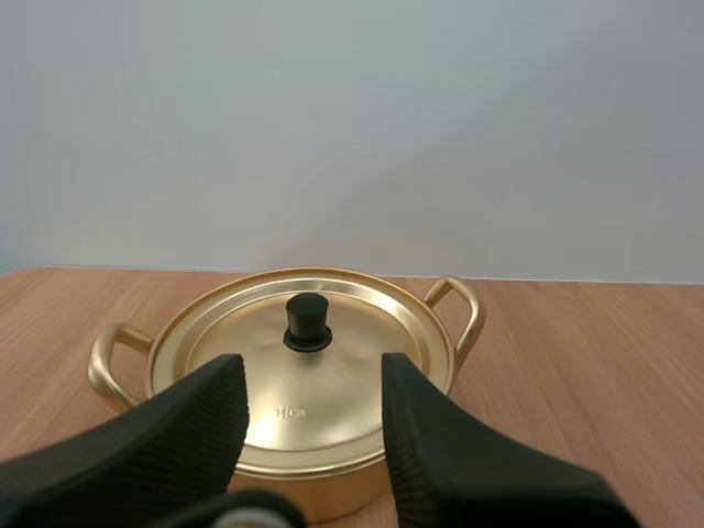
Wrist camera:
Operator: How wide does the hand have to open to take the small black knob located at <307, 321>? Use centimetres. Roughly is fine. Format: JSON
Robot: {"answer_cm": 2}
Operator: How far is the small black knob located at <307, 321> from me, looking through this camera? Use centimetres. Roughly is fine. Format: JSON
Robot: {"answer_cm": 23}
